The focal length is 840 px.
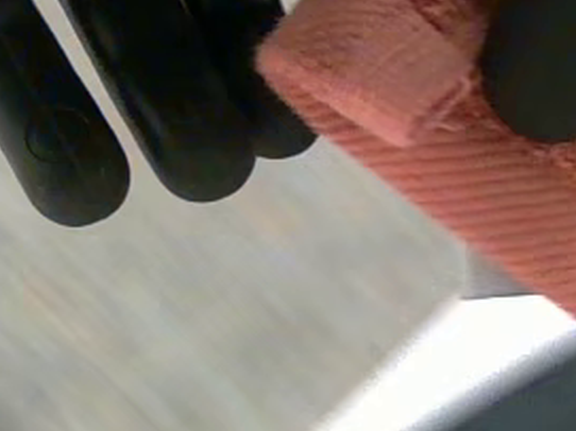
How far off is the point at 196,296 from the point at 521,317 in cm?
22.9

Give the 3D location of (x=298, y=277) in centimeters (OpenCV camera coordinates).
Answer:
(0.8, 4.6, 61.9)

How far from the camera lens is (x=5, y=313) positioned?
59.5 centimetres

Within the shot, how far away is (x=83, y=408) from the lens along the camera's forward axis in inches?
24.24

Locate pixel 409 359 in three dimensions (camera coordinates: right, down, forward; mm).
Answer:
(91, 108, 626)

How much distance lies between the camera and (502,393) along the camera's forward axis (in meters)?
0.456

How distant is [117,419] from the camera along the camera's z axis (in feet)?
2.036

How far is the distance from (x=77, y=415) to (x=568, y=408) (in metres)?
0.373

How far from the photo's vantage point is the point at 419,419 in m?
0.550

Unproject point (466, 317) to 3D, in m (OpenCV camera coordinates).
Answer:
(0.131, 0.075, 0.610)

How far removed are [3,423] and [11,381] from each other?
33mm

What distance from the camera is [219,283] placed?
612 mm

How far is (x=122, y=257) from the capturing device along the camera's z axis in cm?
59.8

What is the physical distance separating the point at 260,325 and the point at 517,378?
0.218 m

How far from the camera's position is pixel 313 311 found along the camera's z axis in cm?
62.5

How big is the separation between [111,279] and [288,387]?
0.156 metres

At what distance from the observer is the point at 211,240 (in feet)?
1.985
